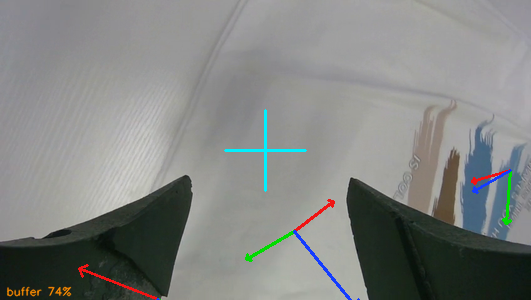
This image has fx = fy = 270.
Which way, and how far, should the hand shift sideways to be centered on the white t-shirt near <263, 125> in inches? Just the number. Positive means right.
-0.2
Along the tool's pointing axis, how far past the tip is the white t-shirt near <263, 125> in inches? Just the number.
3.9
